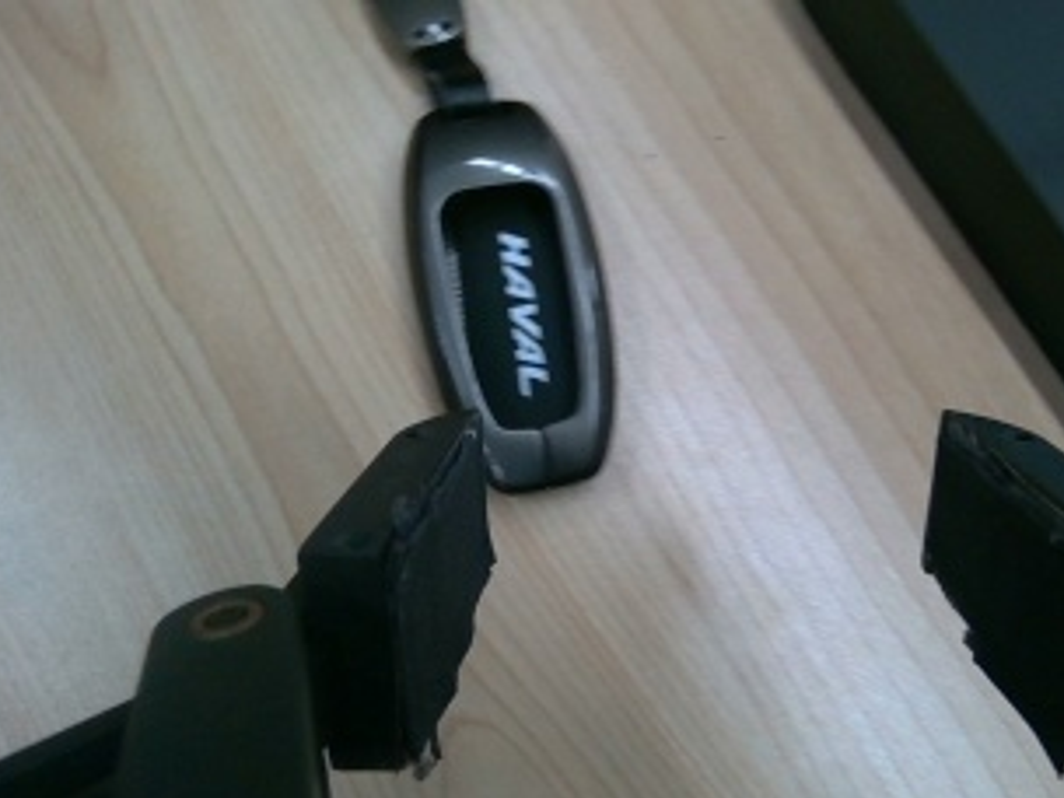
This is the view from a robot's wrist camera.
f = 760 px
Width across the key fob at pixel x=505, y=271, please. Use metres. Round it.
0.04 m
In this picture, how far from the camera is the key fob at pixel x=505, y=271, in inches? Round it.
7 in
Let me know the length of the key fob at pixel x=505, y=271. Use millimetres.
86 mm
